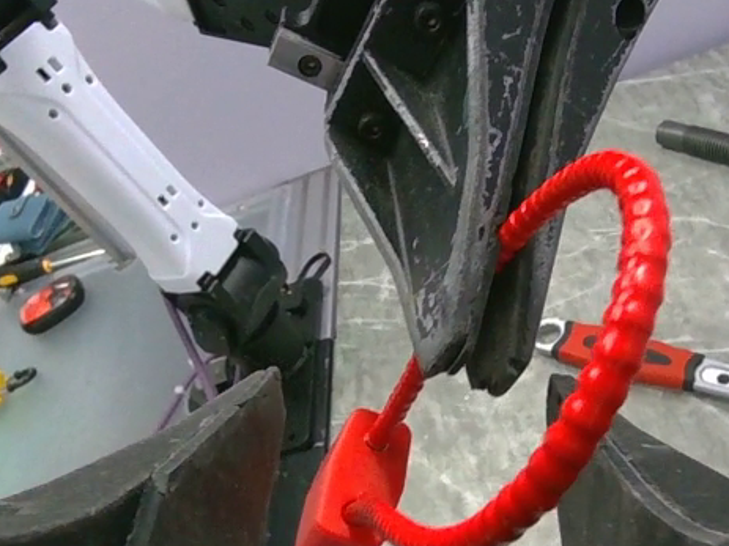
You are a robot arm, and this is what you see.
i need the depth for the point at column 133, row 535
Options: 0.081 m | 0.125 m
0.081 m
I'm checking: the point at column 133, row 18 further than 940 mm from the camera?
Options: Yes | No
No
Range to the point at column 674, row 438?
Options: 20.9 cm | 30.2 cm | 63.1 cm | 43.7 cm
43.7 cm
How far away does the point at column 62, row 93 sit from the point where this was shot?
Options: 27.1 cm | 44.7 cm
44.7 cm
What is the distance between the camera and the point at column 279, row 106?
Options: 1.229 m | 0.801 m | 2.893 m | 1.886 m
0.801 m
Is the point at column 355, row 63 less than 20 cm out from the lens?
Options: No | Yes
Yes
